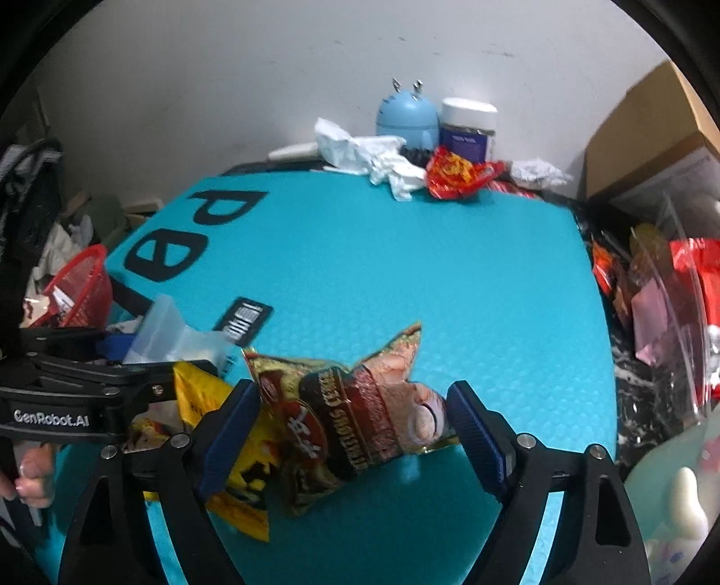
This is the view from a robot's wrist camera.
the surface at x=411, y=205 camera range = 259 mm
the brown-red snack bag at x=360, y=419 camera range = 96 mm
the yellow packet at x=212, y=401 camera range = 98 mm
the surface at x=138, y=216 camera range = 769 mm
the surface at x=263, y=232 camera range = 260 mm
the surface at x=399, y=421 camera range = 97 mm
